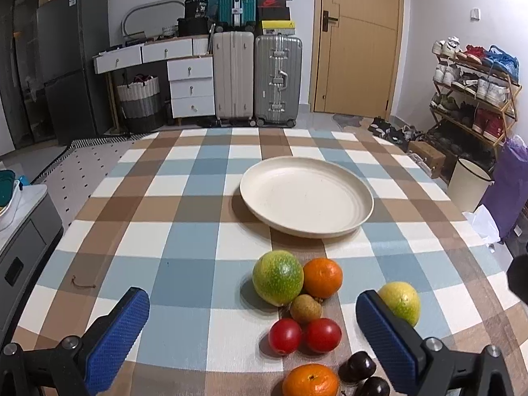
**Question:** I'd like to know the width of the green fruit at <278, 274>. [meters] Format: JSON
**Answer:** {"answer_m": 0.054}

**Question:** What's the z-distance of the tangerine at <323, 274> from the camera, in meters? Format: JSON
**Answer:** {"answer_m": 0.257}

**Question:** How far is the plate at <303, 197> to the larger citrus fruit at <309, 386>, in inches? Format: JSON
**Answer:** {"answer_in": 12.5}

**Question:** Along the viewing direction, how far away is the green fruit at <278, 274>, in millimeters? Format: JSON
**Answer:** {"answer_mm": 242}

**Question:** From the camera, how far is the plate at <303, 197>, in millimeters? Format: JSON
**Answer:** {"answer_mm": 427}

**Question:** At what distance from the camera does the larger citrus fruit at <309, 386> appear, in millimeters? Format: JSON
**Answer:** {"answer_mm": 161}

